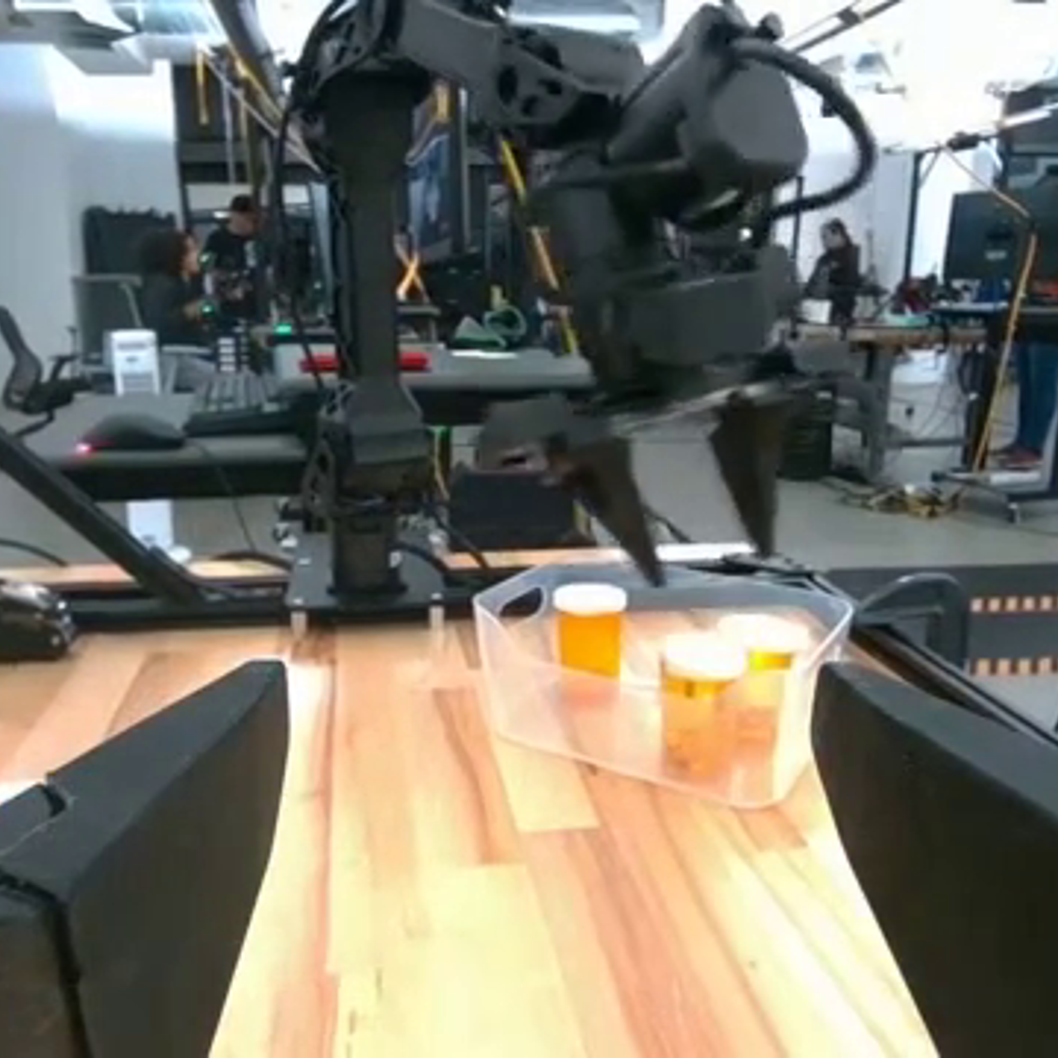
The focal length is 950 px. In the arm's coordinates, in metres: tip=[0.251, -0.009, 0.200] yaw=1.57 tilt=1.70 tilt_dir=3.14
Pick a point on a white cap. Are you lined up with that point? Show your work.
White cap: at (697, 656)
Where the gripper would land if lowered vertically: below the image
Gap right in the image ≈ 0.110 m
Gap up in the image ≈ 0.380 m
Image right, in the arm's axes = (cos(yaw), sin(yaw)) = (cos(1.57), sin(1.57)) = (0.001, 1.000)
Image up, in the arm's axes = (-sin(yaw), cos(yaw)) = (-1.000, 0.001)
Move = gap right * image right + gap up * image up = 0.110 * (0.001, 1.000) + 0.380 * (-1.000, 0.001) = (-0.380, 0.110) m
New position = tip + move = (0.251, -0.009) + (-0.380, 0.110) = (-0.129, 0.101) m
Length of the move = sqrt((-0.380)^2 + 0.110^2) = 0.396 m
Lined up (within 0.02 m)? 0.396 >= 0.02, so no
